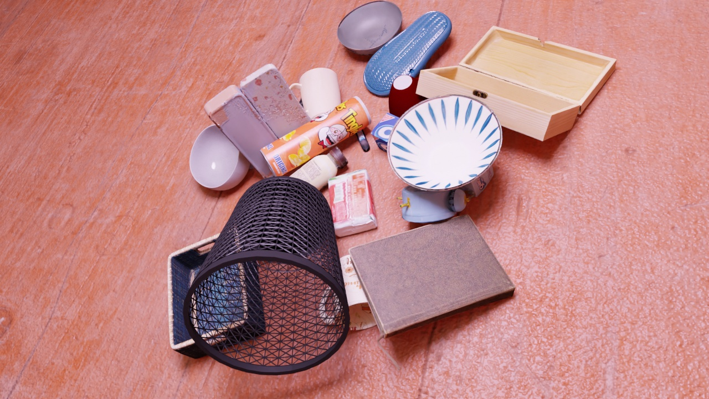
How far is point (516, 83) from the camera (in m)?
0.86
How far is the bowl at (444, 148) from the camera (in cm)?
81.0
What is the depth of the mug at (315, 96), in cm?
103.2
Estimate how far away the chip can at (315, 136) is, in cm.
96.7
